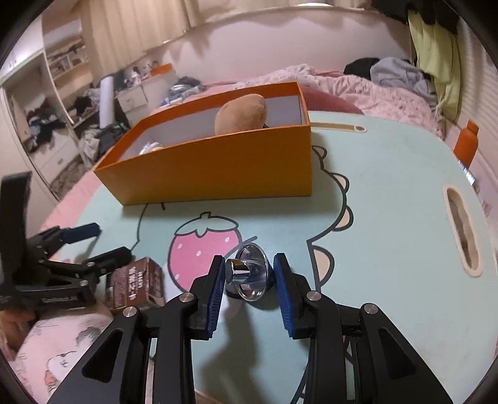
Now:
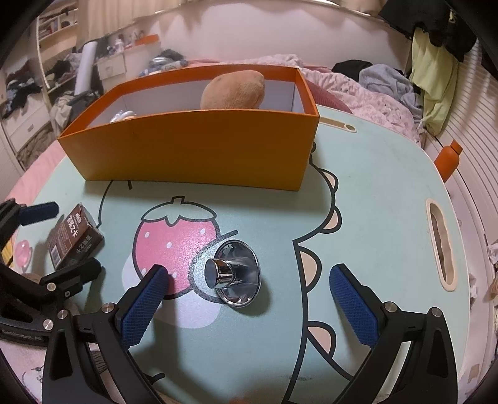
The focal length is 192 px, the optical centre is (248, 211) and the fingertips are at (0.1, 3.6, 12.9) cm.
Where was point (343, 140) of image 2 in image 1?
[353, 141]
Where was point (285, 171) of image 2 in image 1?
[293, 179]
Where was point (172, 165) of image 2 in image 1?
[197, 186]
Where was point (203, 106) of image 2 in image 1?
[217, 132]
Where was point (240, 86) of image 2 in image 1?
[242, 110]
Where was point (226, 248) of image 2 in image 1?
[244, 251]
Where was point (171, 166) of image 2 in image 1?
[197, 187]
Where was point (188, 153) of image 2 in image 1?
[209, 175]
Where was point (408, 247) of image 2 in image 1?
[425, 236]
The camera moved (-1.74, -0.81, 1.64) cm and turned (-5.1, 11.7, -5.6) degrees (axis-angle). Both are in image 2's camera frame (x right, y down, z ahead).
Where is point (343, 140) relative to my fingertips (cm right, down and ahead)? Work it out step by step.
Same point in image 1: (353, 141)
Lens distortion: too large to triangulate
Depth by eye ≈ 19.6 cm
Right of the camera ≈ 11.2 cm
Down from the camera ≈ -8.5 cm
From the fingertips = (right, down, depth) - fingertips = (11.2, -8.5, 19.6) - (0.1, 3.6, 12.9) = (11.1, -12.1, 6.7) cm
Would closing now pinch that exact spot? no
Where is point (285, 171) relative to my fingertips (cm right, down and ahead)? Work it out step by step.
Same point in image 1: (293, 179)
Lens distortion: small
Corrected for the turn = (293, 179) rotated by (5.1, -11.7, 5.6) degrees = (257, 165)
Parallax in x = 257 - 285 = -28 px
Pixels from centre = 257 - 248 = 9 px
Depth = (focal length · move right - pixels from centre · move ahead) / parallax = (192 · (-1.74) - 9 · 1.64) / (-28) = (-334.08 - 14.76) / (-28) = -348.84 / (-28) = 12.5 cm
Right of the camera = (x - centre x) · depth / focal length = (285 - 248) · 12.5 / 192 = 2.4 cm
Down from the camera = (y - centre y) · depth / focal length = (171 - 211) · 12.5 / 192 = -2.6 cm
From the fingertips = (right, down, depth) - fingertips = (2.4, -2.6, 12.5) - (0.1, 3.6, 12.9) = (2.3, -6.2, -0.4) cm
Would closing now pinch that exact spot? no
